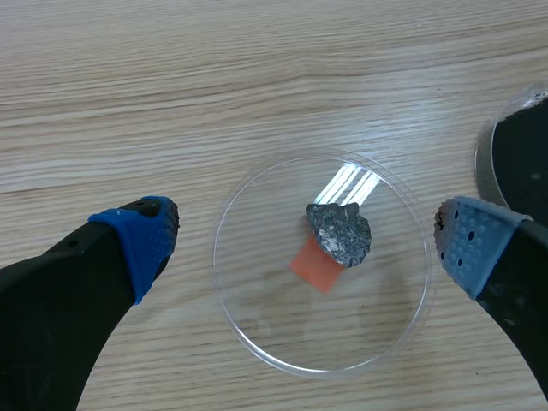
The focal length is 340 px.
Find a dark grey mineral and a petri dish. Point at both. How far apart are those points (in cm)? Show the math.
Dark grey mineral: at (341, 230), depth ≈ 14.0 cm
Petri dish: at (305, 331), depth ≈ 13.7 cm
Offset in the image plane ≈ 4.4 cm
Depth offset = 14.0 - 13.7 = 0.3 cm
Total distance = sqrt(offset in the image plane^2 + depth offset^2) = sqrt(4.4^2 + 0.3^2) = 4.4 cm
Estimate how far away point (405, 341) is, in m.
0.136
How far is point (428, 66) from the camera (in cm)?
16.8
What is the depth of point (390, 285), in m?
0.142
